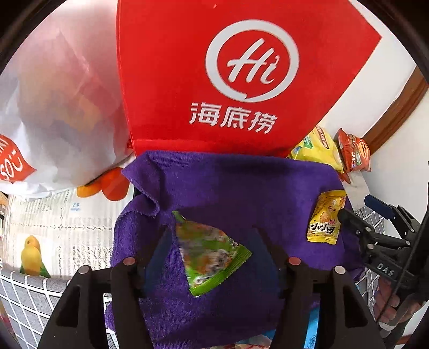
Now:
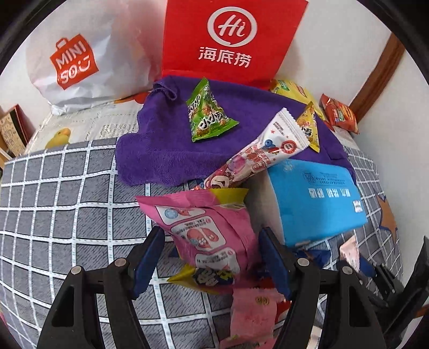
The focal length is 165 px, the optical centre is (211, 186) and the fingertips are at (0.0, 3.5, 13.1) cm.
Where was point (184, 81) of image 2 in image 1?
[169, 162]
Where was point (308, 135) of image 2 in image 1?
[330, 233]
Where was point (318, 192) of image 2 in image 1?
out of view
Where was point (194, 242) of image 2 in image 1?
out of view
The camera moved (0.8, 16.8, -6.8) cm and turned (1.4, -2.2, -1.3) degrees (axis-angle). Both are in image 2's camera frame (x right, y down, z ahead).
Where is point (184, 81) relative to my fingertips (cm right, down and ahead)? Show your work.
Match in image 1: (169, 162)
Lens distortion: too large to triangulate
Depth by eye ≈ 26.0 cm
Right of the camera ≈ -4.9 cm
Down from the camera ≈ -19.5 cm
From the fingertips = (right, down, depth) - fingertips = (-4.9, -19.5, 26.0) - (0.0, 3.5, 13.1) = (-4.9, -23.0, 12.9) cm
If I closed now, would that point be between the fingertips? no
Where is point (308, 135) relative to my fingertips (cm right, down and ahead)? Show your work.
Match in image 1: (330, 233)
Lens distortion: too large to triangulate
Depth by eye ≈ 24.9 cm
Right of the camera ≈ 17.4 cm
Down from the camera ≈ -9.2 cm
From the fingertips = (right, down, depth) - fingertips = (17.4, -9.2, 24.9) - (0.0, 3.5, 13.1) = (17.4, -12.7, 11.8) cm
If I closed now, would that point be between the fingertips? no
